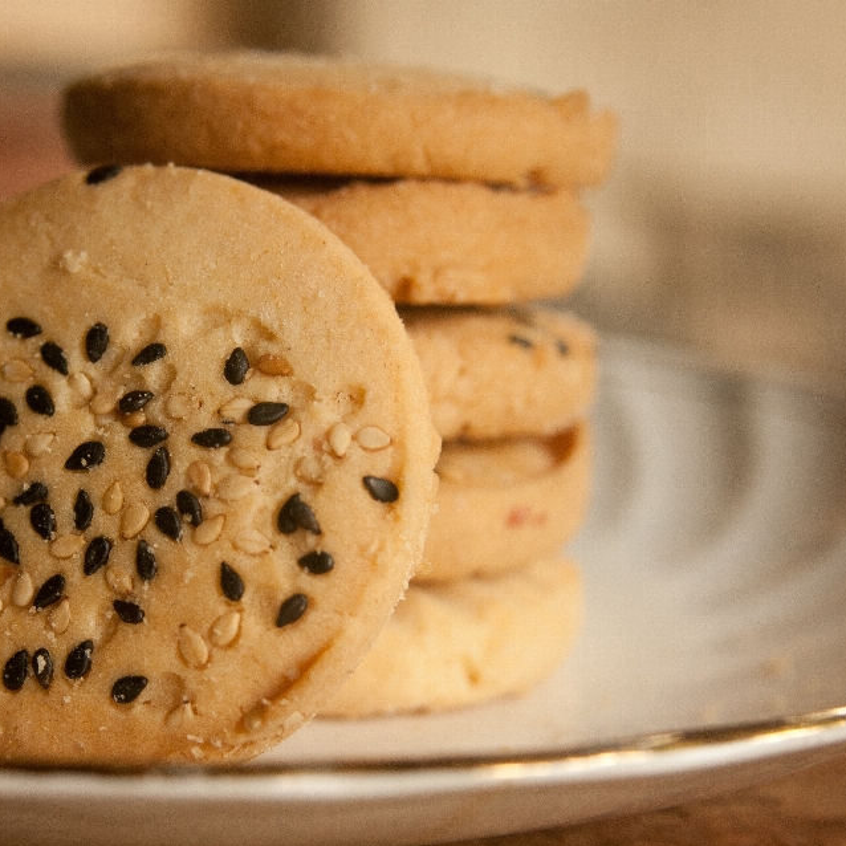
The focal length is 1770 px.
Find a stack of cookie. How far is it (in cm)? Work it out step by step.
Pixel: (456, 299)
Edge pixels: (318, 60), (562, 654)
Size in pixels = √((562 − 318)² + (654 − 60)²) = 642 px
Actual size ≈ 6.5 cm
Depth = focal length × actual size / size in pixels = 1770 × 6.5 / 642 = 17.9 cm
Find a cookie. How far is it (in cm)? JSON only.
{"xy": [114, 480], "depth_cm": 15.2}
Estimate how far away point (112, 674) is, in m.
0.149
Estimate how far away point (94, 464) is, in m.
0.152
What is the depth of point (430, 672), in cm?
17.8
